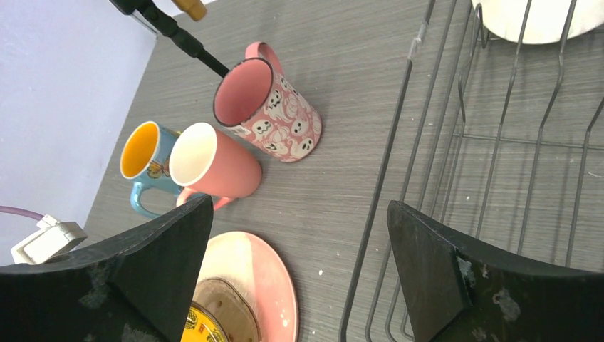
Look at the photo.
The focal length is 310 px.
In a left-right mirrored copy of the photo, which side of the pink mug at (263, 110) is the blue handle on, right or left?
right
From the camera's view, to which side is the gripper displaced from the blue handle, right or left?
right
